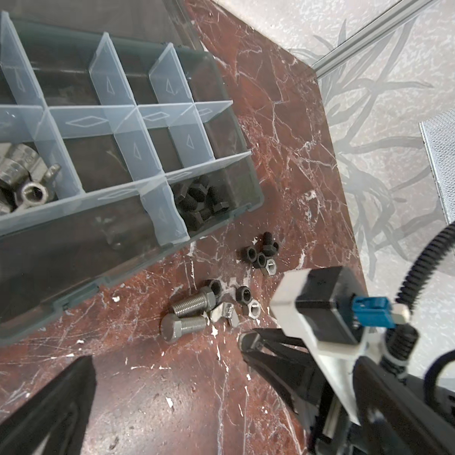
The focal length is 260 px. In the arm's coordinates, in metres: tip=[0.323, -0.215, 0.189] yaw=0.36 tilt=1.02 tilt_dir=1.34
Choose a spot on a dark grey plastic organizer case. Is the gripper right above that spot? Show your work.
Dark grey plastic organizer case: pixel (143, 149)
Spot straight below the gripper: (83, 343)
Error right in the picture: about 0.013 m
Error up in the picture: about 0.161 m
Picture right, in the arm's axes = (cos(yaw), sin(yaw)) = (cos(0.36), sin(0.36)) = (0.936, 0.352)
Picture up, in the arm's axes = (-sin(yaw), cos(yaw)) = (-0.352, 0.936)
Move = error right * picture right + error up * picture up = 0.013 * (0.936, 0.352) + 0.161 * (-0.352, 0.936) = (-0.045, 0.155) m
Goal = tip + move = (0.323, -0.215) + (-0.045, 0.155) = (0.278, -0.060) m
Length of the move = sqrt((-0.045)^2 + 0.155^2) = 0.161 m
Lined up (within 0.02 m)? 0.161 >= 0.02, so no
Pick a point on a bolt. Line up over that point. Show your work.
Bolt: pixel (176, 327)
Spot straight below the gripper: (83, 343)
Error right in the picture: about 0.077 m
Error up in the picture: about 0.011 m
Picture right, in the arm's axes = (cos(yaw), sin(yaw)) = (cos(0.36), sin(0.36)) = (0.936, 0.352)
Picture up, in the arm's axes = (-sin(yaw), cos(yaw)) = (-0.352, 0.936)
Move = error right * picture right + error up * picture up = 0.077 * (0.936, 0.352) + 0.011 * (-0.352, 0.936) = (0.068, 0.037) m
Goal = tip + move = (0.323, -0.215) + (0.068, 0.037) = (0.391, -0.178) m
Length of the move = sqrt(0.068^2 + 0.037^2) = 0.077 m
Lined up to begin with (within 0.02 m)? 0.077 >= 0.02, so no
